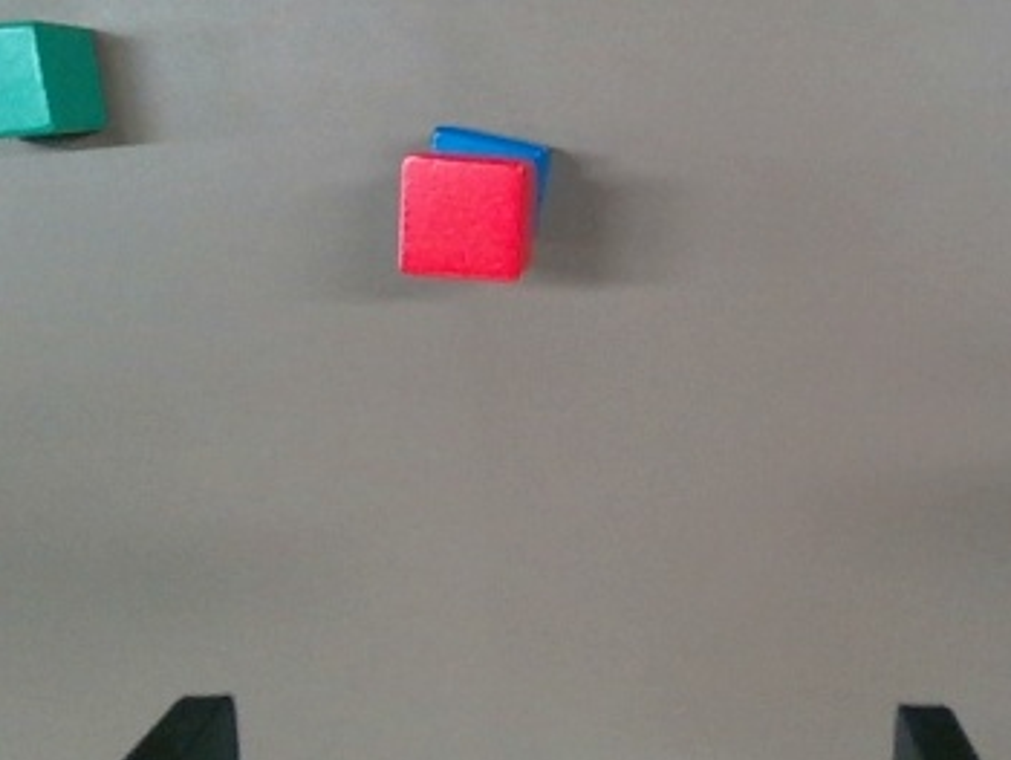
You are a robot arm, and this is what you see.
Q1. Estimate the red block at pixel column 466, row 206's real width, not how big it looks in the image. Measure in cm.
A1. 5.3 cm

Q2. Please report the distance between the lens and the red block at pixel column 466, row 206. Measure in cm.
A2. 45.4 cm

